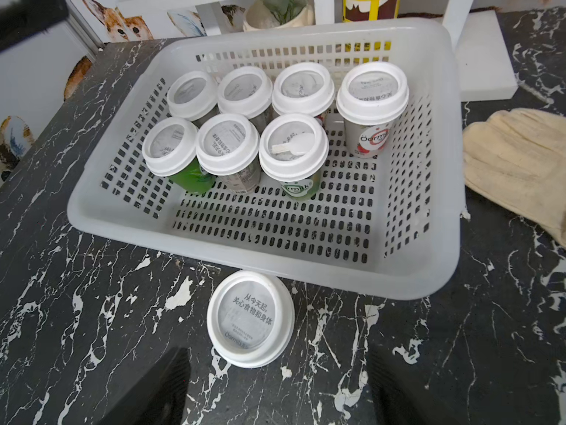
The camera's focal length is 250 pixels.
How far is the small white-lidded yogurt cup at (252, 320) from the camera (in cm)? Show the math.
True size ≈ 6.9 cm
Edge pixels: (207, 310), (292, 329)
Size in pixels = √((292 - 207)² + (329 - 310)²) = 87 px
Depth = focal length · true size / size in pixels = 250 · 6.9 / 87 = 19.8 cm
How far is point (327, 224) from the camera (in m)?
0.288
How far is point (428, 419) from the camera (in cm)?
6.4
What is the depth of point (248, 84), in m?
0.308
